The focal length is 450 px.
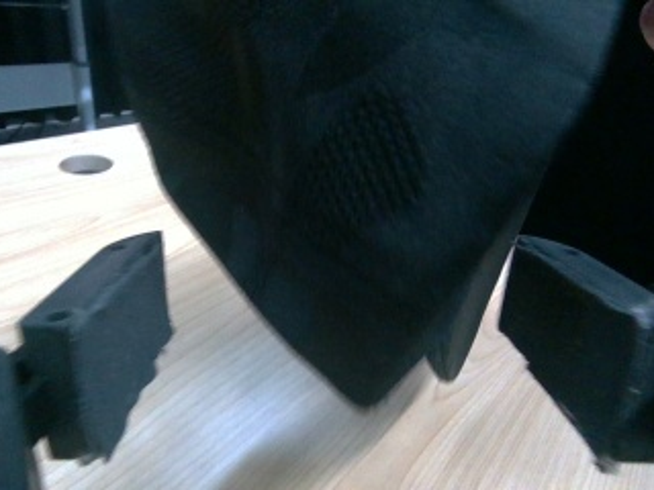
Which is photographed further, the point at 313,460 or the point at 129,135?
the point at 129,135

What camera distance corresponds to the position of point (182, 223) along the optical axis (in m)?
0.367

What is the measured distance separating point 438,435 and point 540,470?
5.1 cm

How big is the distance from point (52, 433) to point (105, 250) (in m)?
0.037

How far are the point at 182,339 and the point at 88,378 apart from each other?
0.662ft

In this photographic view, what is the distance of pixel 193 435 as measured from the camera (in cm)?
20.9

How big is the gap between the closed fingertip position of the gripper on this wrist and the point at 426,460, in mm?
153

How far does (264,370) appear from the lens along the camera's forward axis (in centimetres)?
25.0

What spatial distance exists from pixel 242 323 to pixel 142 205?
17.3 cm

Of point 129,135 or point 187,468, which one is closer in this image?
point 187,468

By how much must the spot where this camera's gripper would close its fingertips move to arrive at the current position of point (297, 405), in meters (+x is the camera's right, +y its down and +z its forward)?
(-0.017, 0.078, 0.121)

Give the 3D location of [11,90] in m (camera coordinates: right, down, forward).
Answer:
(-1.102, -0.540, 1.461)

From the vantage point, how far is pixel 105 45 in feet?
5.222

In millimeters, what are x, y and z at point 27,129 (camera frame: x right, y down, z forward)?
(-1323, -511, 1857)

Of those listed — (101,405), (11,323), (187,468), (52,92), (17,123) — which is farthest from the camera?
(17,123)

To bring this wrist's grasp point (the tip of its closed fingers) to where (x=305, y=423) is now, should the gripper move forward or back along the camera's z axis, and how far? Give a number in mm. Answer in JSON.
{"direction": "forward", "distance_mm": 112}

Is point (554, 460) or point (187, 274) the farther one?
point (187, 274)

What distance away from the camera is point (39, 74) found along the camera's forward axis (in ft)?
4.901

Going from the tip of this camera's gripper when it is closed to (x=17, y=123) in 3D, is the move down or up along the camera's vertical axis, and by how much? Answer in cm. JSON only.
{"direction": "up", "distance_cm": 54.2}

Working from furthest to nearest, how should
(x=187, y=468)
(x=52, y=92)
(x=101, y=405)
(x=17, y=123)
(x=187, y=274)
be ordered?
1. (x=17, y=123)
2. (x=52, y=92)
3. (x=187, y=274)
4. (x=187, y=468)
5. (x=101, y=405)

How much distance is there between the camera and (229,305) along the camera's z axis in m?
0.291

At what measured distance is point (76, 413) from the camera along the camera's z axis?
0.066m

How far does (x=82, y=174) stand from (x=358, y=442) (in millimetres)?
355

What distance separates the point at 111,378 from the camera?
0.238 ft

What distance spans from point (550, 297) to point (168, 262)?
0.921ft

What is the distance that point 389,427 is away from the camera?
233 millimetres

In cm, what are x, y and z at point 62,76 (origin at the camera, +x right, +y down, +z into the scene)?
(-96.9, -61.9, 154.9)
